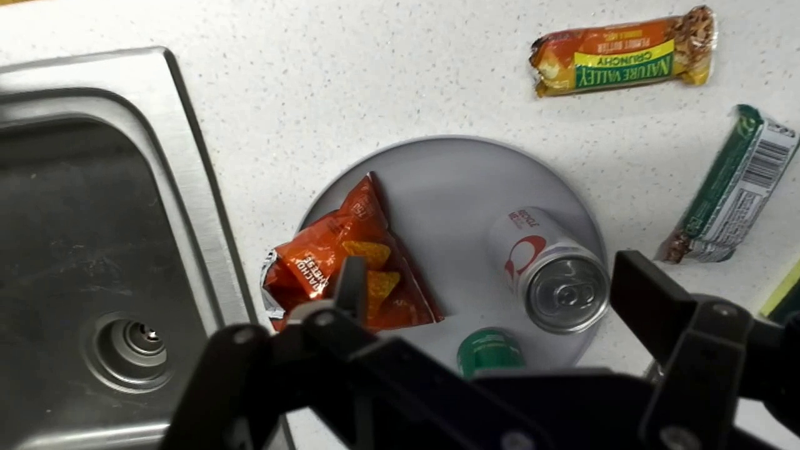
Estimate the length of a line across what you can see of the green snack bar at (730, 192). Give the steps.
True span ≈ 11.9 cm
Endpoints: (694, 259), (771, 119)
Span in pixels = sqrt((771 - 694)^2 + (259 - 119)^2) = 160 px
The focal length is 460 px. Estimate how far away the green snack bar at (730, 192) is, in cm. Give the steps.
Distance = focal length * true span / span in pixels = 460 * 11.9 / 160 = 34.2 cm
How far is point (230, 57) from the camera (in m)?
0.339
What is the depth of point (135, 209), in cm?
46.4
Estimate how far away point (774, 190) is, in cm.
37.1
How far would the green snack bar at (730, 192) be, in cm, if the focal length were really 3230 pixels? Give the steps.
Distance = focal length * true span / span in pixels = 3230 * 11.9 / 160 = 240.2 cm
